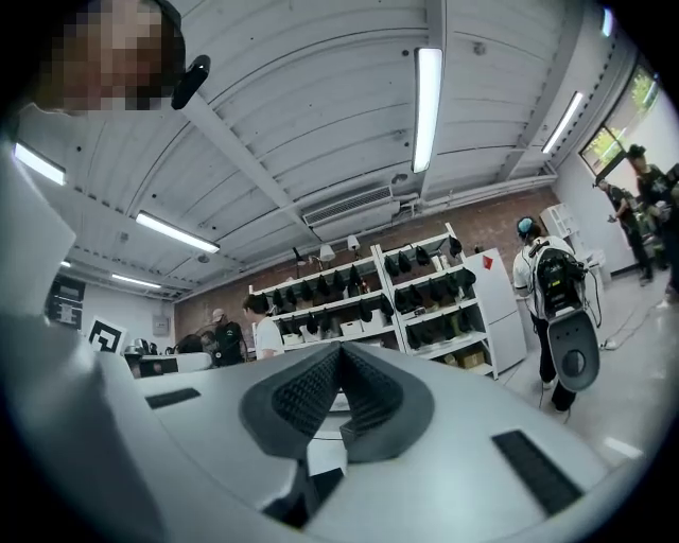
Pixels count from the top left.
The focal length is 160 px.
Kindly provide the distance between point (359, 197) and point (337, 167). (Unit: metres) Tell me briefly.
Roughly 0.49 m.

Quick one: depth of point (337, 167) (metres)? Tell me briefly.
Depth: 1.80 m.

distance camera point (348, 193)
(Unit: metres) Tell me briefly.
Maybe 2.27 m.

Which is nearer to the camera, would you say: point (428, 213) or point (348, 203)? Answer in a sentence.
Point (348, 203) is closer.

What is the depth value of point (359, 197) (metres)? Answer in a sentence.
It's about 2.07 m away.

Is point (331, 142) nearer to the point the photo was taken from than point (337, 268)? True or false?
true

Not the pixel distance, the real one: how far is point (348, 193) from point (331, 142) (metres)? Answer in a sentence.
My estimate is 0.86 m.

